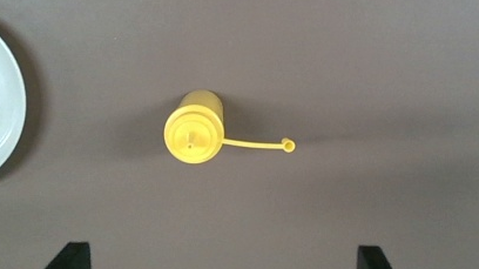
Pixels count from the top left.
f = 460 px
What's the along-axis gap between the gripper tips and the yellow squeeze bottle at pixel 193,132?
0.188m
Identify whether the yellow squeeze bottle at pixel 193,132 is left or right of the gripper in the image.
left
